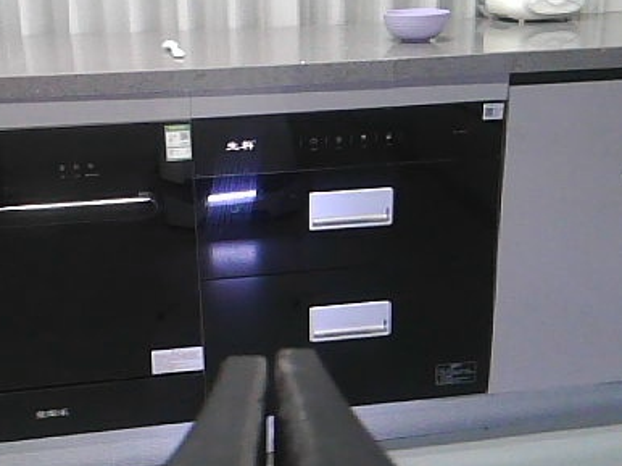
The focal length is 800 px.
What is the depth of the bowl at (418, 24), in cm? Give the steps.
Real size ≈ 11.5 cm
Edge pixels: (385, 24), (445, 24)
Size in pixels = 445 - 385 = 60 px
Distance = focal length * real size / size in pixels = 800 * 11.5 / 60 = 153.3 cm
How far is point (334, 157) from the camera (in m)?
1.456
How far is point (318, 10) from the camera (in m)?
2.009
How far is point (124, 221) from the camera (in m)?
1.429
